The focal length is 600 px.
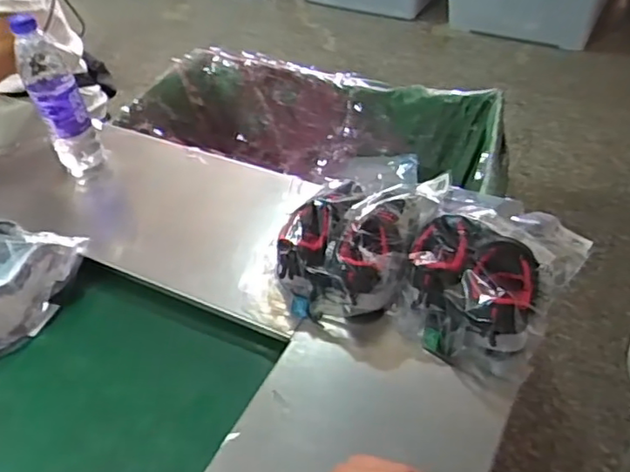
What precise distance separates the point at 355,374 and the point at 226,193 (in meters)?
0.384

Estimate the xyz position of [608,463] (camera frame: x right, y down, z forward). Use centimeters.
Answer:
(63.2, 49.1, 124.9)

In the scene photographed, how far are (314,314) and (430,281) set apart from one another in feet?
0.469

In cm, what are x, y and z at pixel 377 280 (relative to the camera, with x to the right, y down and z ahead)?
(6.6, 4.7, 62.8)

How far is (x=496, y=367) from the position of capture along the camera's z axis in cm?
59.0

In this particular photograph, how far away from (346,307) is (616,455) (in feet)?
2.979

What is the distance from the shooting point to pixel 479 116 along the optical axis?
113.1 cm

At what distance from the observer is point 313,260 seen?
27.48 inches

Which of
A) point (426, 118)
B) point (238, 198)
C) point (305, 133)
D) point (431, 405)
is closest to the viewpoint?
point (431, 405)

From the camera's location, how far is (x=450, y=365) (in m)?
0.607

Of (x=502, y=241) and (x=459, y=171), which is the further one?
(x=459, y=171)

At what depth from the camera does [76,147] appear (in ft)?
3.012

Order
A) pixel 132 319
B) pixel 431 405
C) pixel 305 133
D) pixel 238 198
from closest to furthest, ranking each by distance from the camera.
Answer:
1. pixel 431 405
2. pixel 132 319
3. pixel 238 198
4. pixel 305 133

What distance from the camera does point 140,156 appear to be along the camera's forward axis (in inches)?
38.57

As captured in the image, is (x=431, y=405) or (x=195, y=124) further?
(x=195, y=124)

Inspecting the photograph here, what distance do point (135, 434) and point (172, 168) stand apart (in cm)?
44.5

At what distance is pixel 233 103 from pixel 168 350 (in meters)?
0.767

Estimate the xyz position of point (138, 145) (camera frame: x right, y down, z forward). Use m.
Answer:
(-0.284, -0.145, 0.984)

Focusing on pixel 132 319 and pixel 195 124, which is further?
pixel 195 124

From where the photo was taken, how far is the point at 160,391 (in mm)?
670

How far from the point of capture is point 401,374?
0.624 meters

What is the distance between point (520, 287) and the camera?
1.980 feet

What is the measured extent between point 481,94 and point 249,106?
52.0 centimetres
